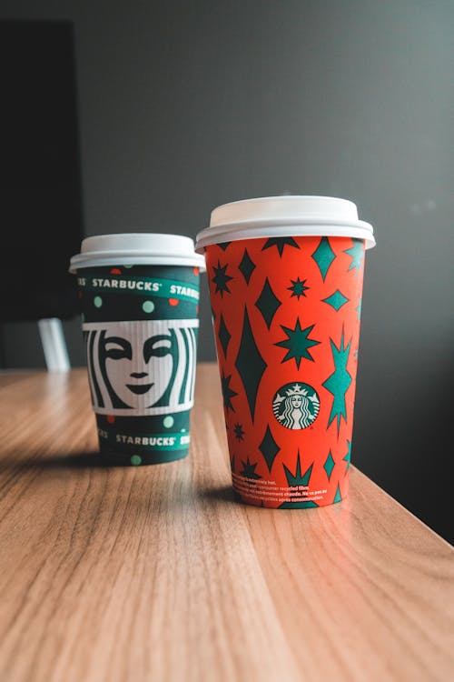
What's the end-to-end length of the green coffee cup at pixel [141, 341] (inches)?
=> ~5.8 inches
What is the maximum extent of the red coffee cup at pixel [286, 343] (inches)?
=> ~6.5 inches
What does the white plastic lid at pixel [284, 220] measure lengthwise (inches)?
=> ~3.6 inches
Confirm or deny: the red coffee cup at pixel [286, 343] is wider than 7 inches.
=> no
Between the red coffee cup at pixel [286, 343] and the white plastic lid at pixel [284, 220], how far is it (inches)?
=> ~2.5 inches
